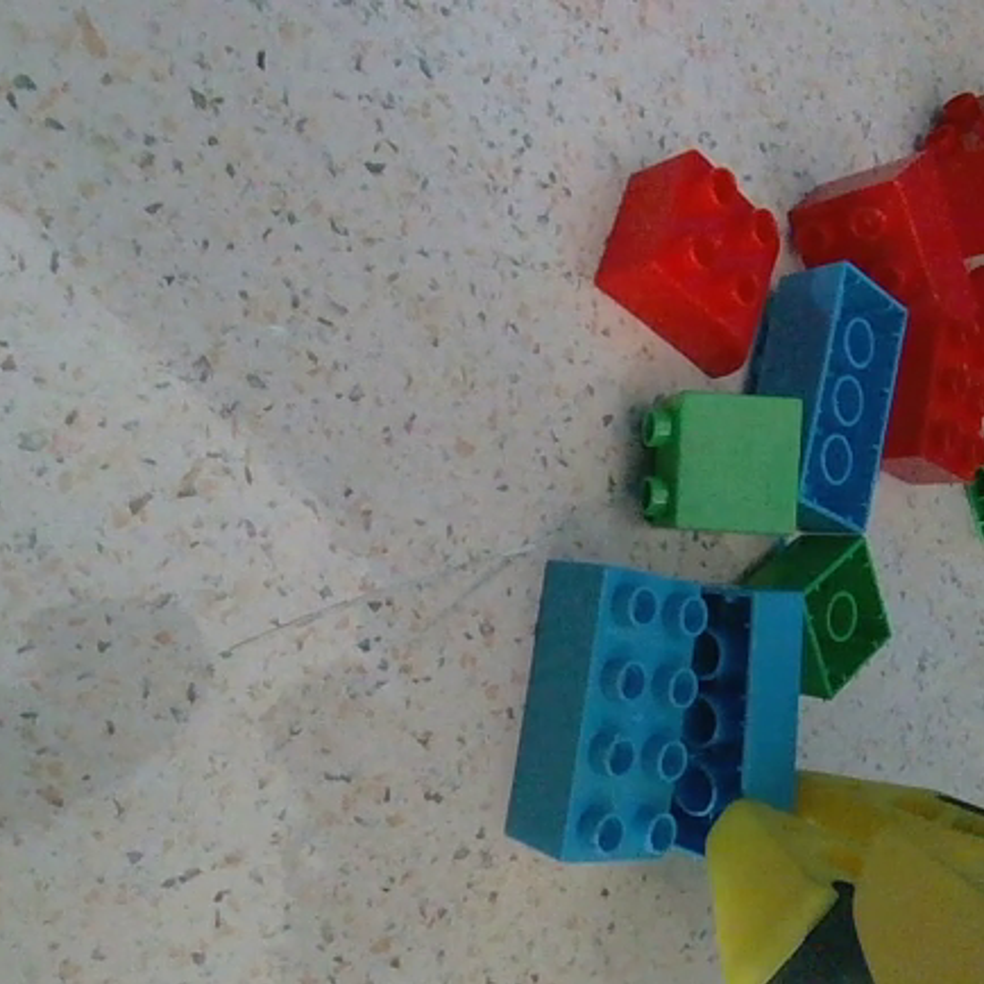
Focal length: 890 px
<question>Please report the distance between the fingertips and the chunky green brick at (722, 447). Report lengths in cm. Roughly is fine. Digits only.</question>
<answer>14</answer>
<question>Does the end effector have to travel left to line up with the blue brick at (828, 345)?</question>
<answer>No</answer>
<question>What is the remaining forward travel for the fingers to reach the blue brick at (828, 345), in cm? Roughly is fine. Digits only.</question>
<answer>15</answer>
